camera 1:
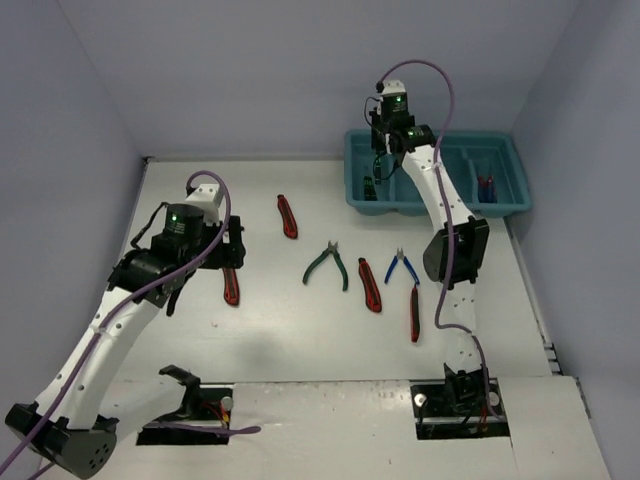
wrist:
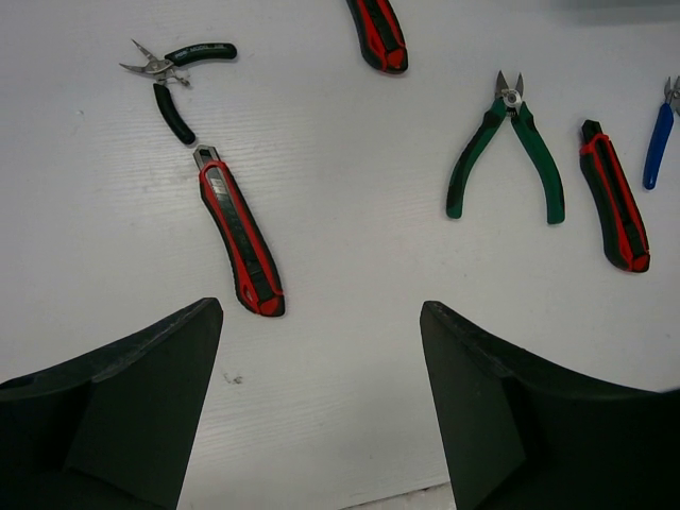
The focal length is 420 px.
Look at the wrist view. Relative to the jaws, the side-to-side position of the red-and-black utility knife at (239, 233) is eight centimetres to the left.
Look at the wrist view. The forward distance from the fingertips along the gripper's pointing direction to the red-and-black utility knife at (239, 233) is sixteen centimetres.
